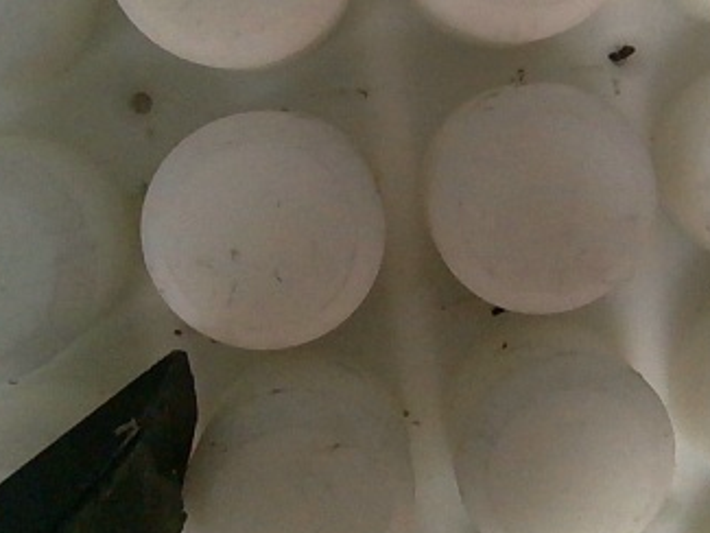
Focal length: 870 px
Find the depth of point (x=652, y=483). Round it.
=> 10 centimeters
What is the Euclidean distance between point (x=652, y=483) and point (x=663, y=3)? Round it.
=> 6 centimeters
Between point (x=632, y=309) and point (x=466, y=175), which is nearer the lens?
=> point (x=466, y=175)
How far away does point (x=431, y=488) sit from the point where this was shot? Round it.
=> 12 centimeters
